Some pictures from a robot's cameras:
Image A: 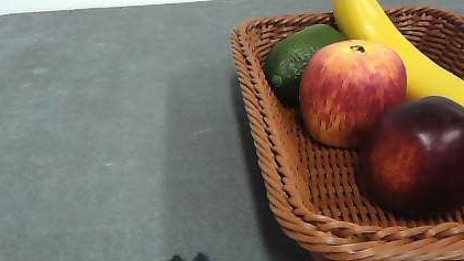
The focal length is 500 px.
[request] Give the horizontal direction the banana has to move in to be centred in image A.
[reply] Left
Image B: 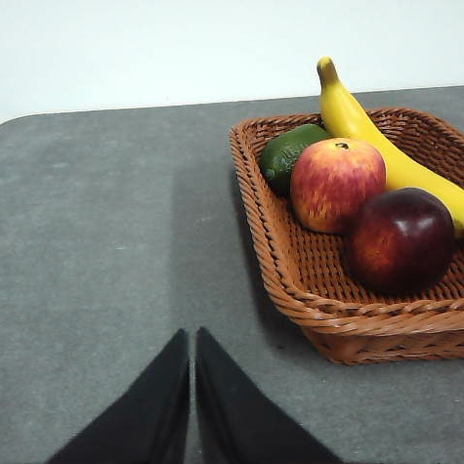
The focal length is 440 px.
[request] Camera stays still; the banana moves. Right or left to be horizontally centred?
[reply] Left
